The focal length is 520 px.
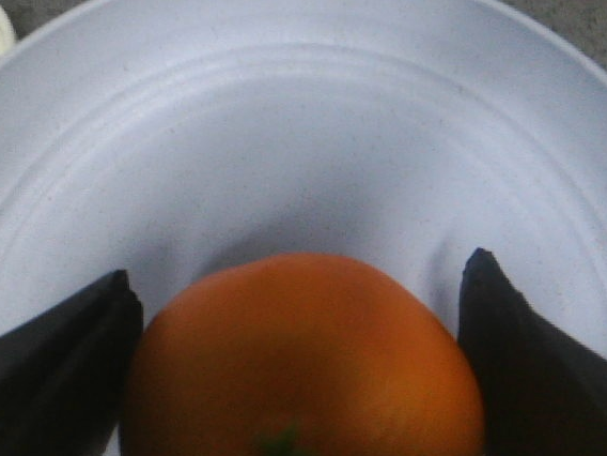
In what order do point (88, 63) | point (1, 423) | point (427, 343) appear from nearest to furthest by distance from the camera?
1. point (1, 423)
2. point (427, 343)
3. point (88, 63)

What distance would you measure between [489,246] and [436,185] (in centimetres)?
2.4

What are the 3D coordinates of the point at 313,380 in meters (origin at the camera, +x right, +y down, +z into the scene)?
(0.002, 0.023, 0.083)

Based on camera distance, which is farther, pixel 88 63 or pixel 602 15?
pixel 602 15

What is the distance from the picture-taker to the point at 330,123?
0.546 feet

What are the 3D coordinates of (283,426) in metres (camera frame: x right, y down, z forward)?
(-0.003, 0.029, 0.080)

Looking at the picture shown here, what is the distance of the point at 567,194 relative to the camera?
0.492ft

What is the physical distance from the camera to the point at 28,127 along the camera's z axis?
14.8cm

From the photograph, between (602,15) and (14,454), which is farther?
(602,15)

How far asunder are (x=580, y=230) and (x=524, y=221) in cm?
1.5

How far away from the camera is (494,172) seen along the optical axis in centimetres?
15.7

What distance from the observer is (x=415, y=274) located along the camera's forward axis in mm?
154

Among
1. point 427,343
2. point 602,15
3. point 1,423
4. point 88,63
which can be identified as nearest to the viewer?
point 1,423

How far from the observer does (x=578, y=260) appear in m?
0.149

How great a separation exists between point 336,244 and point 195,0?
0.083m

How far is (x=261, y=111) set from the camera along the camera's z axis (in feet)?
0.544

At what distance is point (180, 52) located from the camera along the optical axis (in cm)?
15.7

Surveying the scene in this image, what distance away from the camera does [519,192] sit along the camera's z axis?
15.5 centimetres

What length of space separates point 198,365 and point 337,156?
9.4 centimetres

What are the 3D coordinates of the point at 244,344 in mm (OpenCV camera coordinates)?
(-10, 19, 86)

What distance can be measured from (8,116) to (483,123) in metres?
0.136

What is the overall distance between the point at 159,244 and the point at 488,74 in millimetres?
110

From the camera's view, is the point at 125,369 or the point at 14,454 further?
the point at 125,369
